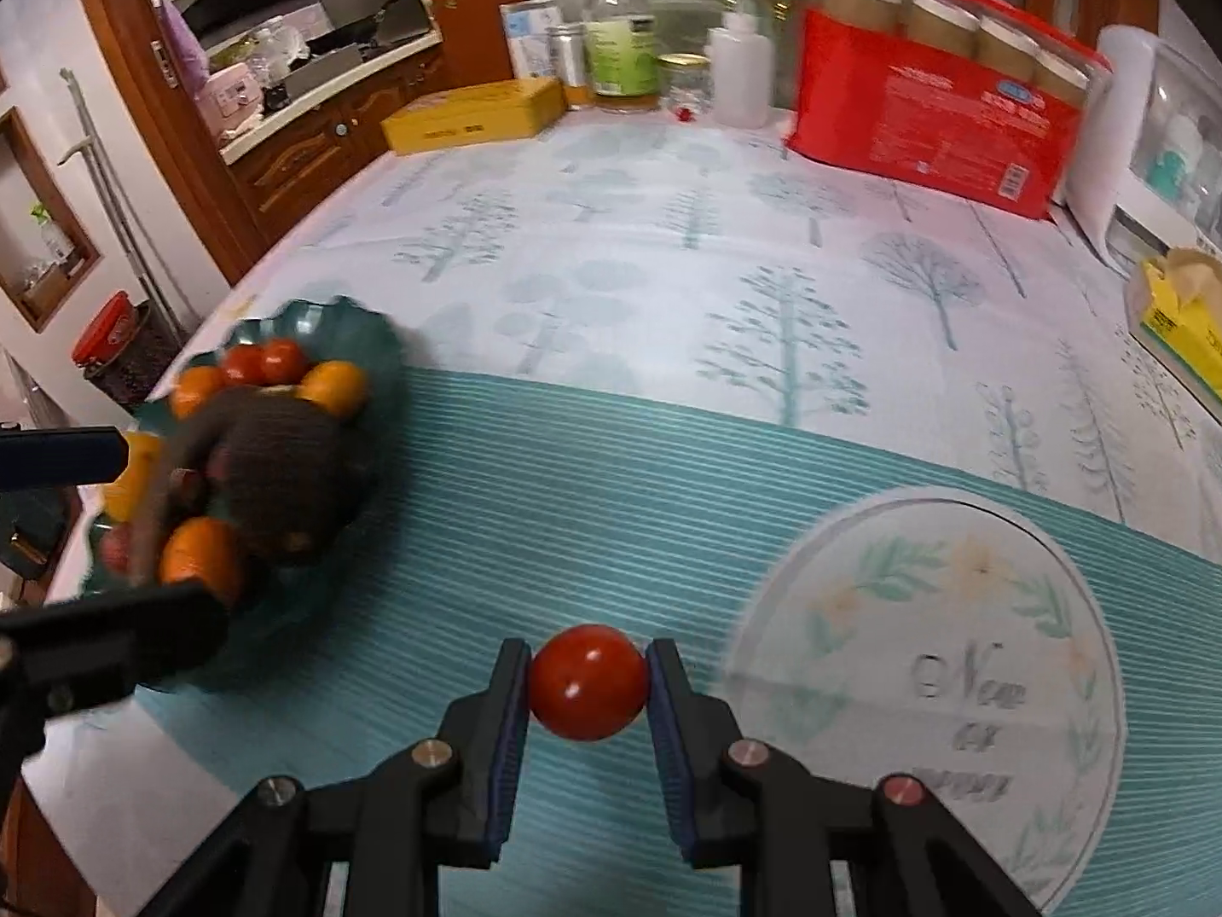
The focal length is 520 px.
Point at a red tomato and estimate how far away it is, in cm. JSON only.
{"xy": [587, 687], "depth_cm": 10.5}
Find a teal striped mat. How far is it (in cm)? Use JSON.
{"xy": [500, 486], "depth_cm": 21.7}
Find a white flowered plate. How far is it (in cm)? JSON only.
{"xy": [927, 682], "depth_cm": 15.5}
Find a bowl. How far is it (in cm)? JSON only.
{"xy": [313, 324], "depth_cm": 26.8}
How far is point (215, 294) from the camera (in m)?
1.008
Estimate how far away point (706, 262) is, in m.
0.278
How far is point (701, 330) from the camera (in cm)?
24.9
